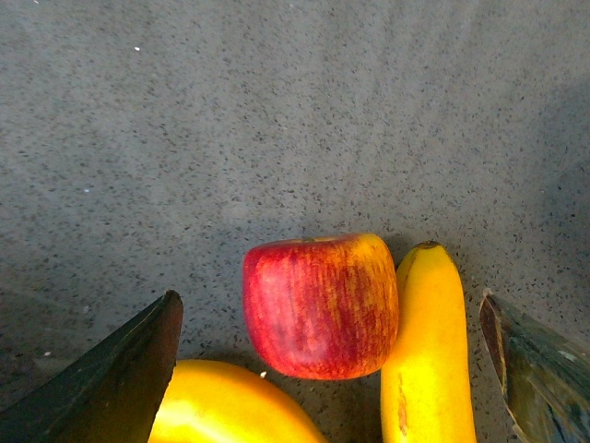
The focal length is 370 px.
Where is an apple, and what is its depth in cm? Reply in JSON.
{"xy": [323, 309], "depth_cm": 13.8}
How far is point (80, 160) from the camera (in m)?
0.241
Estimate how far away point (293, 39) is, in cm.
29.2
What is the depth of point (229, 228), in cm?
22.4
